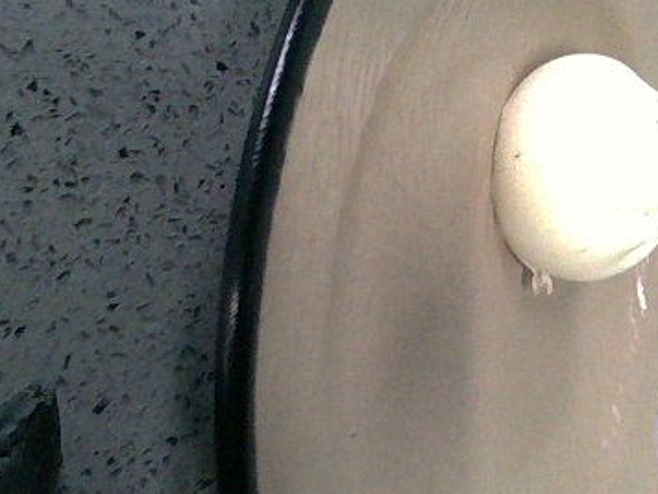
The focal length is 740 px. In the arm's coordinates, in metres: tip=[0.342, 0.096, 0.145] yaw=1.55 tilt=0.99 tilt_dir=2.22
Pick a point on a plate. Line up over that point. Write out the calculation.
Plate: pixel (442, 491)
Going straight down, the gripper lands at: (301, 404)
Error right in the picture ≈ 0.086 m
Error up in the picture ≈ -0.037 m
Picture right, in the arm's axes = (cos(yaw), sin(yaw)) = (cos(1.55), sin(1.55)) = (0.021, 1.000)
Picture up, in the arm's axes = (-sin(yaw), cos(yaw)) = (-1.000, 0.021)
Move = error right × picture right + error up × picture up = 0.086 × (0.021, 1.000) + (-0.037) × (-1.000, 0.021) = (0.039, 0.085) m
New position = tip + move = (0.342, 0.096) + (0.039, 0.085) = (0.381, 0.181) m
Distance to move = √(0.039² + 0.085²) = 0.094 m
Already lined up (within 0.02 m)? 0.094 ≥ 0.02, so no
